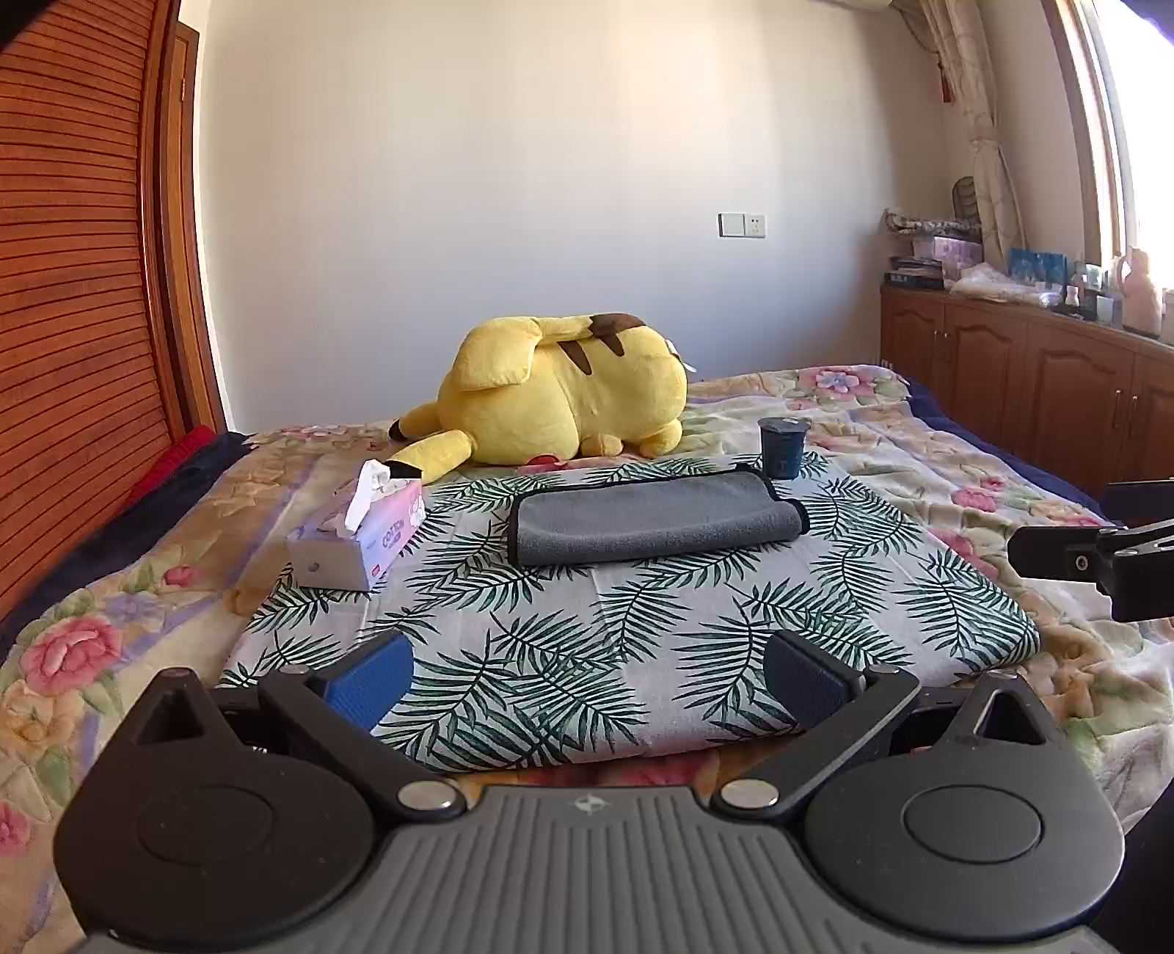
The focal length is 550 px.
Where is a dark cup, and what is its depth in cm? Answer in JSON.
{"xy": [784, 448], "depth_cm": 60.5}
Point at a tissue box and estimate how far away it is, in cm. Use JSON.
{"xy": [360, 532], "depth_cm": 43.2}
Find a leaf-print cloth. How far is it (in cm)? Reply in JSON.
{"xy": [601, 624], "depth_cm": 38.9}
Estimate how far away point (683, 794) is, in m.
0.06
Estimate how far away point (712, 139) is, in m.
1.42
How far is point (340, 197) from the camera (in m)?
1.37
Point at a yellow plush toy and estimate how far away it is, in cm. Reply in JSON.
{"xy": [566, 392], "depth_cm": 75.3}
